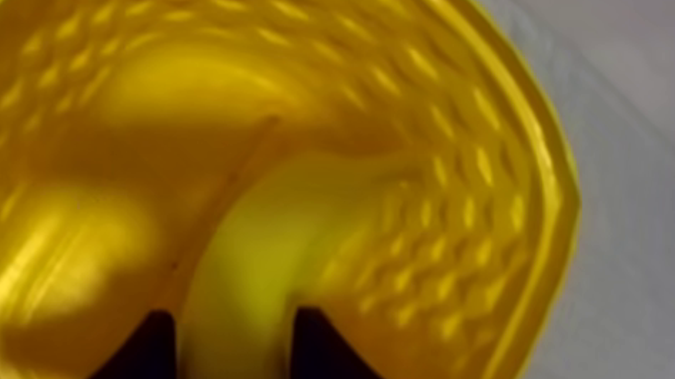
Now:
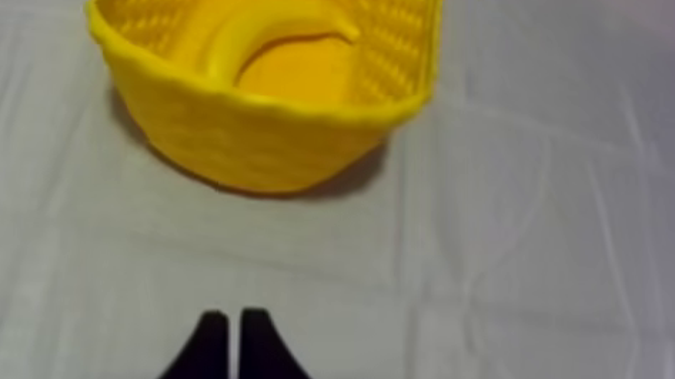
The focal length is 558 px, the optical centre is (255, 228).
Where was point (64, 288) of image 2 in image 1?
out of view
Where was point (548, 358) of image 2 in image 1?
out of view
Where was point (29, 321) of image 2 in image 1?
out of view
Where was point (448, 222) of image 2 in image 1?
out of view
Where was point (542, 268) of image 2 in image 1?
out of view
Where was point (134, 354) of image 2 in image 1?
out of view
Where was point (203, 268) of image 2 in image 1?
out of view
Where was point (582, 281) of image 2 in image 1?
out of view
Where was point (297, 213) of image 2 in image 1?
out of view
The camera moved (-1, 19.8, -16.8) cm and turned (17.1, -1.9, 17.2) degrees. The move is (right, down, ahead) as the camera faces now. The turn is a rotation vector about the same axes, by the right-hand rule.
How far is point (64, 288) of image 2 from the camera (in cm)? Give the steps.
Same point in image 1: out of view, so can't triangulate
Depth by eye ≈ 29.9 cm
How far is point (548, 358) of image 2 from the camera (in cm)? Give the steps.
Same point in image 1: out of view, so can't triangulate
Depth by eye ≈ 32.2 cm
